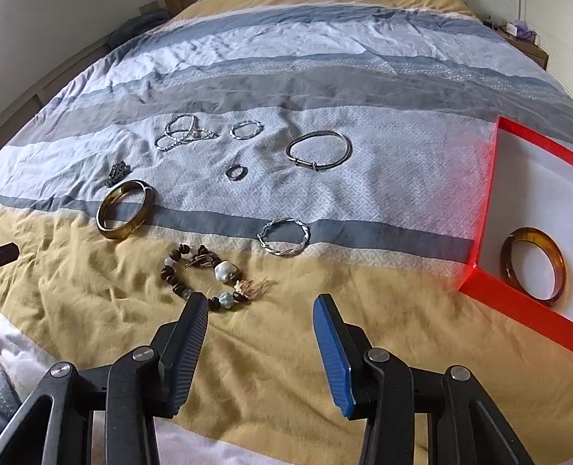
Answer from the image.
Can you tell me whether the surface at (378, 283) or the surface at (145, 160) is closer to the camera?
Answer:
The surface at (378, 283)
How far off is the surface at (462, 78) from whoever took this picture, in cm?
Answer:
37.5 cm
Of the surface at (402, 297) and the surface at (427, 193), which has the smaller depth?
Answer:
The surface at (402, 297)
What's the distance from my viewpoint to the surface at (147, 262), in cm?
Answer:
23.3 cm
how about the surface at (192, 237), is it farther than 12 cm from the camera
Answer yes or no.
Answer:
Yes
